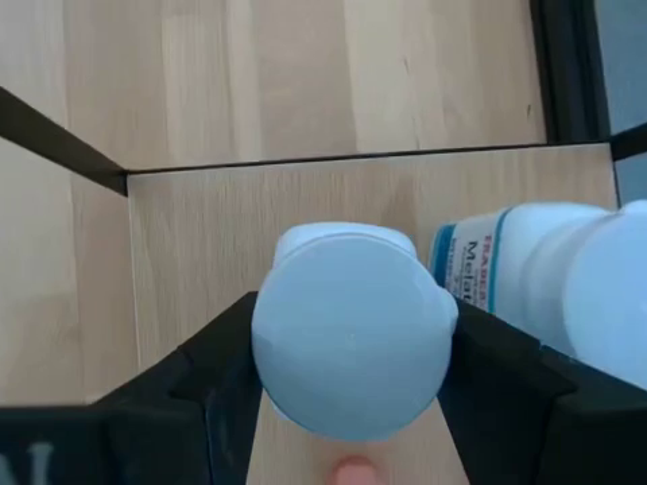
- Measure the straight-line distance from the white cap at x=276, y=364 to pixel x=461, y=373.
- 35 millimeters
- Can you tell how far the white bottle at x=349, y=342 is from the camera?
- 83 millimeters
- Tell me the distance between the camera and the white cap at x=276, y=364.
- 83 millimeters
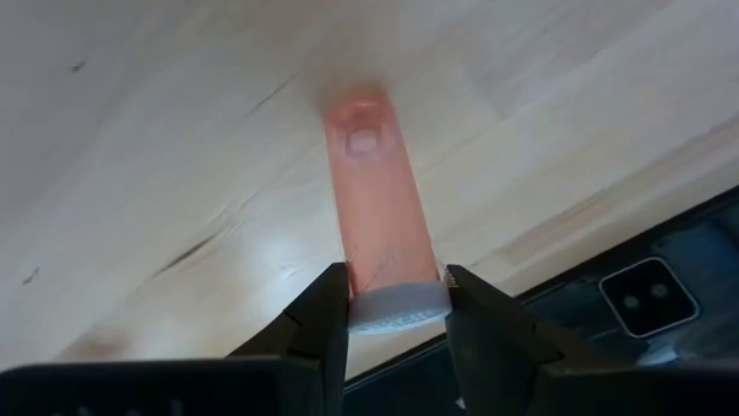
- Measure the straight-line distance from the pinkish medicine bottle at x=373, y=196 to pixel x=452, y=190.
- 72 millimeters
- Can you tell how far pixel x=682, y=167 is from the camera?
- 204 millimeters
- Tell me the distance between the camera and pixel x=342, y=211.
- 105 millimeters
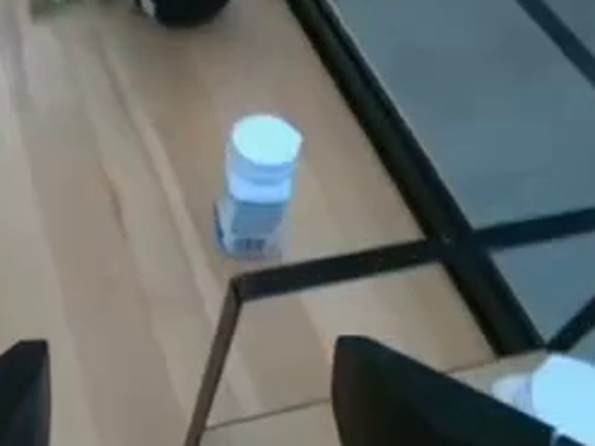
- Measure the straight-line distance from pixel x=280, y=208 to pixel x=417, y=406.
- 381 millimeters
- Can you tell how far pixel x=417, y=406 is from the camera?
- 88 millimeters
- Tell me the distance between the camera and pixel x=526, y=223.
- 316 millimeters
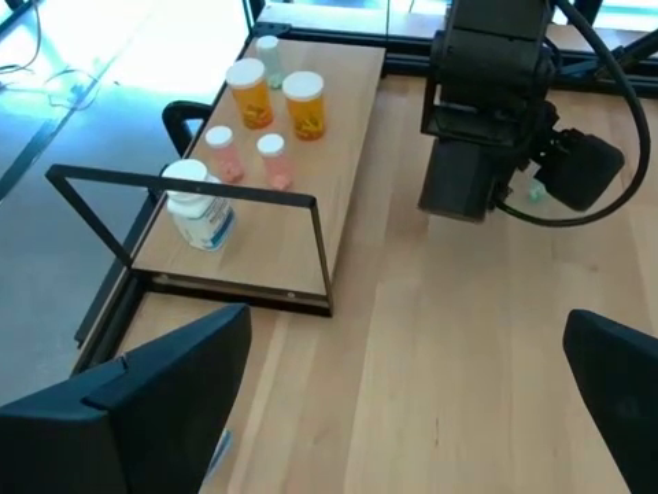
- Measure the straight-line distance from the white bottle at x=200, y=206 to the table at x=398, y=410.
- 255 millimeters
- Can you tell how far the white bottle at x=200, y=206 is from the camera?
- 406 millimeters
- Tell me the distance between the camera and pixel x=47, y=88.
- 2087 millimeters
